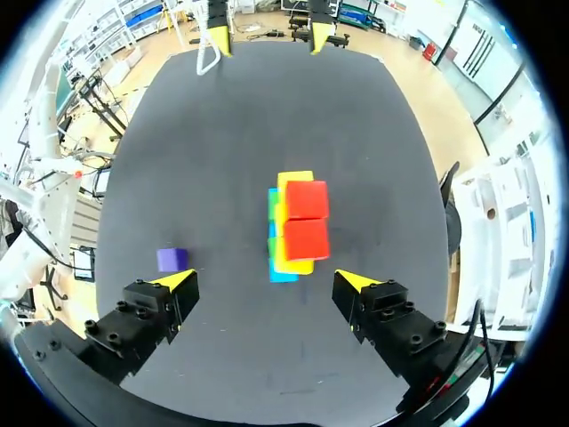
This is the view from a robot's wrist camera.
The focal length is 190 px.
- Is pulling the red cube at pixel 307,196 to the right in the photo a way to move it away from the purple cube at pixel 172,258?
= yes
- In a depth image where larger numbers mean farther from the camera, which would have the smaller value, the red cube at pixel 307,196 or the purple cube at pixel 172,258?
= the red cube
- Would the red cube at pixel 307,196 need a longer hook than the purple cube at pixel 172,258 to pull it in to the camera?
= no
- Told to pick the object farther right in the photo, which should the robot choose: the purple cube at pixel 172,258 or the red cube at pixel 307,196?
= the red cube
